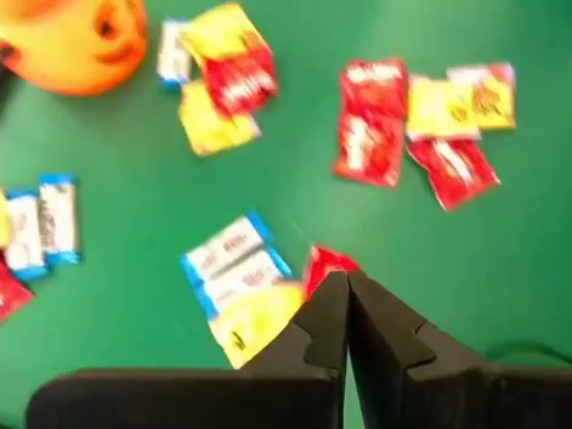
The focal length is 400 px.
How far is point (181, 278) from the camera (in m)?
0.403
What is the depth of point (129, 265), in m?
0.404
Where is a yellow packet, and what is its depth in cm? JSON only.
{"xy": [217, 133], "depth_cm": 43.4}
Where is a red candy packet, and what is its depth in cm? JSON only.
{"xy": [239, 77], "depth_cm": 44.1}
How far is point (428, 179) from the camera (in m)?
0.438
